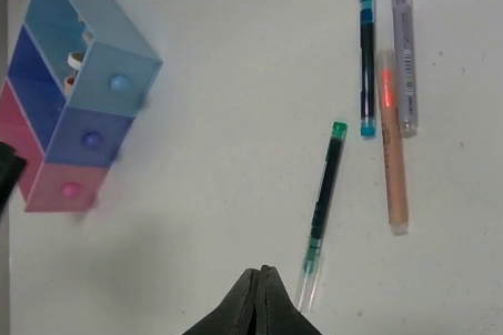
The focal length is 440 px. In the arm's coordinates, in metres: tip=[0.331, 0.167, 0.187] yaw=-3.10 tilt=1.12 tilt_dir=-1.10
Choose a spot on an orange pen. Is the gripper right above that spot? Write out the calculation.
Orange pen: at (398, 200)
Going straight down, the gripper lands at: (437, 266)
Gap right in the image ~ -0.019 m
Gap up in the image ~ 0.042 m
Image right, in the arm's axes = (cos(yaw), sin(yaw)) = (cos(-3.10), sin(-3.10)) = (-0.999, -0.042)
Image up, in the arm's axes = (-sin(yaw), cos(yaw)) = (0.042, -0.999)
Move = gap right * image right + gap up * image up = -0.019 * (-0.999, -0.042) + 0.042 * (0.042, -0.999) = (0.021, -0.041) m
Goal = tip + move = (0.331, 0.167) + (0.021, -0.041) = (0.352, 0.126) m
Distance to move = sqrt(0.021**2 + (-0.041)**2) = 0.046 m
Lined up (within 0.02 m)? 0.046 >= 0.02, so no
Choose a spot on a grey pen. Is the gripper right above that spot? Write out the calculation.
Grey pen: at (406, 75)
Going straight down, the gripper lands at: (437, 266)
Gap right in the image ~ -0.007 m
Gap up in the image ~ 0.118 m
Image right, in the arm's axes = (cos(yaw), sin(yaw)) = (cos(-3.10), sin(-3.10)) = (-0.999, -0.042)
Image up, in the arm's axes = (-sin(yaw), cos(yaw)) = (0.042, -0.999)
Move = gap right * image right + gap up * image up = -0.007 * (-0.999, -0.042) + 0.118 * (0.042, -0.999) = (0.012, -0.118) m
Goal = tip + move = (0.331, 0.167) + (0.012, -0.118) = (0.343, 0.049) m
Distance to move = sqrt(0.012**2 + (-0.118)**2) = 0.119 m
Lined up (within 0.02 m)? 0.119 >= 0.02, so no
